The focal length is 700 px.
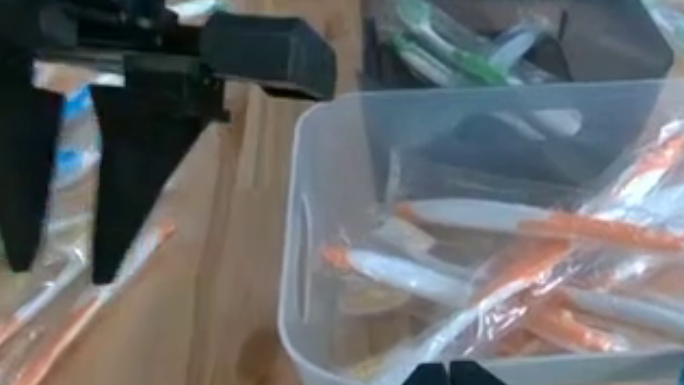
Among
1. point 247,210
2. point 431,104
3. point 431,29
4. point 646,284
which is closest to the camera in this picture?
point 646,284

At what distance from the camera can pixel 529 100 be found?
306 millimetres

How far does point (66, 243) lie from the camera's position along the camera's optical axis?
34.9cm

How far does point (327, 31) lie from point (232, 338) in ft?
0.865

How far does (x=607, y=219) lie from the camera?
0.262 meters

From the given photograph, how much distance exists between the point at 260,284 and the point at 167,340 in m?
0.049

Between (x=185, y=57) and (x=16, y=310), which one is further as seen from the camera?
(x=16, y=310)

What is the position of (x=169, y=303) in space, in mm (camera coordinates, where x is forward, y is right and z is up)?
(322, -78, -51)

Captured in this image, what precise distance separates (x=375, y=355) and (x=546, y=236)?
85mm

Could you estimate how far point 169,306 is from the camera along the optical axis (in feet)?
1.054

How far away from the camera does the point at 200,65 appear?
0.249 metres

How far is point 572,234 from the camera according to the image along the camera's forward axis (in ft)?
0.856

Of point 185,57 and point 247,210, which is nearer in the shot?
point 185,57

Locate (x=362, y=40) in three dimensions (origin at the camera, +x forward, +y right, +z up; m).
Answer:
(0.458, 0.014, 0.096)

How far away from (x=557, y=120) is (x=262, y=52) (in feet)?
0.475

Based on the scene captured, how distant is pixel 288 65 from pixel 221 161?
0.585 feet

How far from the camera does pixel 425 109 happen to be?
0.309 m

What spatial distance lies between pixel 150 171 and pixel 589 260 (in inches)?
6.50

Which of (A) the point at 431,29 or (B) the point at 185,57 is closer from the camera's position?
(B) the point at 185,57

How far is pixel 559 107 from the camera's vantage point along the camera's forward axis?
0.307 meters

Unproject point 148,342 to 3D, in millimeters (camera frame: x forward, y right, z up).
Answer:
(307, -84, -66)

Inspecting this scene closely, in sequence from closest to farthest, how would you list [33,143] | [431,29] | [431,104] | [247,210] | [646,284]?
[646,284] < [33,143] < [431,104] < [247,210] < [431,29]

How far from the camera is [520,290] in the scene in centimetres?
25.4
